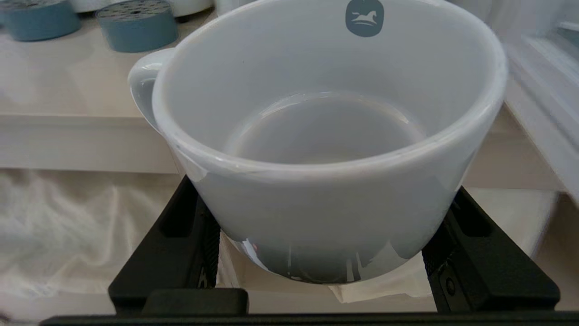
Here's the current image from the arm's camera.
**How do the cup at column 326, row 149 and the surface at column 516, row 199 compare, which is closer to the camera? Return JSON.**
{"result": "cup at column 326, row 149"}

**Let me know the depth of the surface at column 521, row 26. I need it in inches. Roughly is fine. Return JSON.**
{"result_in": 12}

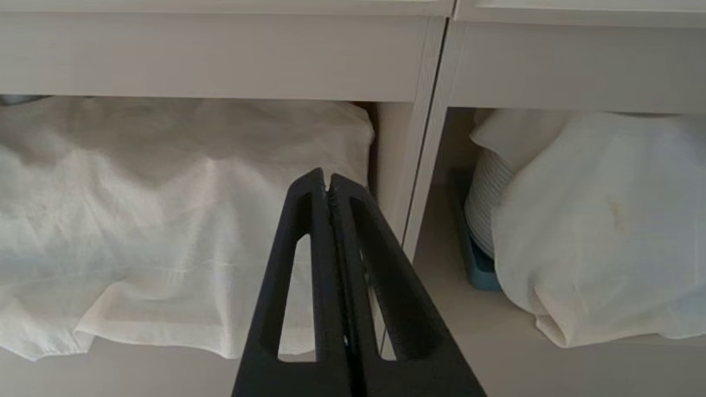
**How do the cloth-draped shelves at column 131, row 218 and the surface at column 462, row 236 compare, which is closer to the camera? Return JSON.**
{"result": "cloth-draped shelves at column 131, row 218"}

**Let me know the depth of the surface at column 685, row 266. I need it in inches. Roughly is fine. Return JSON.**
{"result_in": 33}

